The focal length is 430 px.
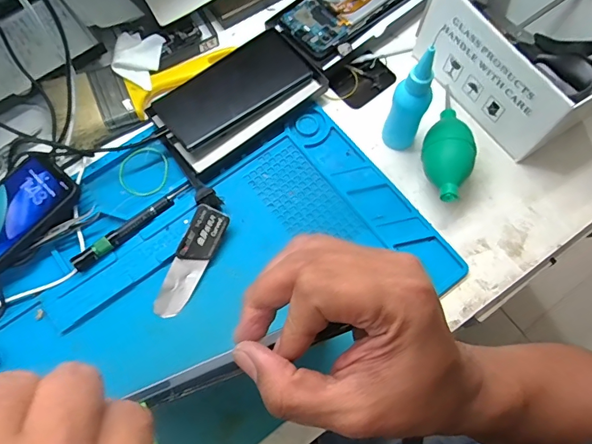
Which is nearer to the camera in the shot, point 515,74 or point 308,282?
point 308,282

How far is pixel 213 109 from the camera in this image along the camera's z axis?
17.49 inches

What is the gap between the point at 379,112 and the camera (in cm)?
47.5

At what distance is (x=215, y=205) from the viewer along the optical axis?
420mm

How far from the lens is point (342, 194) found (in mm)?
436

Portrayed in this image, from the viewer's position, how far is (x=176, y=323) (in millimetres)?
397

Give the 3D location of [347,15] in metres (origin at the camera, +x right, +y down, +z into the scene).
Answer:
(0.058, -0.231, 0.505)

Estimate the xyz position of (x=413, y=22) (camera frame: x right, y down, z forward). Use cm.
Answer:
(13.5, -22.8, 51.5)

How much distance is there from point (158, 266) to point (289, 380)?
25.2 cm

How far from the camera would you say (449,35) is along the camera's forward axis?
445mm

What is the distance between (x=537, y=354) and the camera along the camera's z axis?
29.8 centimetres

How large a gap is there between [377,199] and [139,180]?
24.6cm

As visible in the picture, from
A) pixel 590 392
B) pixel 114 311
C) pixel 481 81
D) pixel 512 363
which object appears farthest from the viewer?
pixel 481 81

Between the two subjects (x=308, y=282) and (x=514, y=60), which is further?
(x=514, y=60)

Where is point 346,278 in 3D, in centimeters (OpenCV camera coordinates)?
(2.2, 2.5, 18.6)

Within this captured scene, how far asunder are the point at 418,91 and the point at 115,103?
307 mm

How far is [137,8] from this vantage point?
1.713ft

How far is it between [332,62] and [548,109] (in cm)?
22.3

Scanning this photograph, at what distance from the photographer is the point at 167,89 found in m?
0.476

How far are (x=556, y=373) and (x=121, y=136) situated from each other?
447mm

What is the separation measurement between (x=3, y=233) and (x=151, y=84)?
0.703ft

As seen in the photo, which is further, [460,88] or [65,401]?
[460,88]

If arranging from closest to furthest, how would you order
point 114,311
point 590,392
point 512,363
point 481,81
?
point 512,363
point 590,392
point 114,311
point 481,81
